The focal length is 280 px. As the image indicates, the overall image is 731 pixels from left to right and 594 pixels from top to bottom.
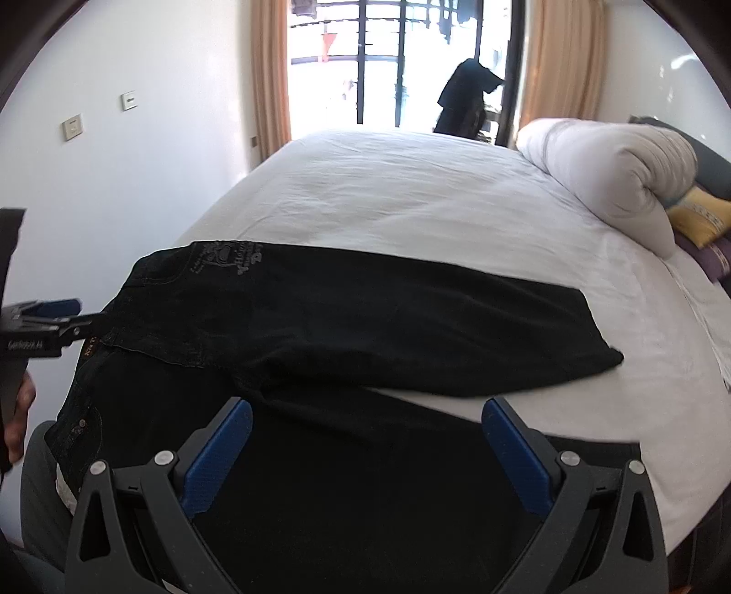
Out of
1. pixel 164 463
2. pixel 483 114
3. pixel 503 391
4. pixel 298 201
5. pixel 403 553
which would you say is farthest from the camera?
pixel 483 114

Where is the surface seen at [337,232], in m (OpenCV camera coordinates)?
(-0.054, -0.146, 0.470)

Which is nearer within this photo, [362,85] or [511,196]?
[511,196]

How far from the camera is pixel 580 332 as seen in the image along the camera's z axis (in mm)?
328

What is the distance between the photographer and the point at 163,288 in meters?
0.308

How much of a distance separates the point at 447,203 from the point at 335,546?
0.654 meters

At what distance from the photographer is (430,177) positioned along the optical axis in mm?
719

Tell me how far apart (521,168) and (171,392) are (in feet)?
4.623

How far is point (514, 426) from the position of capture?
0.092m

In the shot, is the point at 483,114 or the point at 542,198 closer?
the point at 542,198

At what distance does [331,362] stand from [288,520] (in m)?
0.151

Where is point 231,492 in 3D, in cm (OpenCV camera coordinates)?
(-11.4, 14.5, 18.1)

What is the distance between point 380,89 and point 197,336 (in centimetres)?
301.0

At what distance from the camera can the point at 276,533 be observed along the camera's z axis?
0.531 ft

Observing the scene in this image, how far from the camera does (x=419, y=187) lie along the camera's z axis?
654 mm

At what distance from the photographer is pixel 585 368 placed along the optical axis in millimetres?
277

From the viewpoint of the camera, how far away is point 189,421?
21.6cm
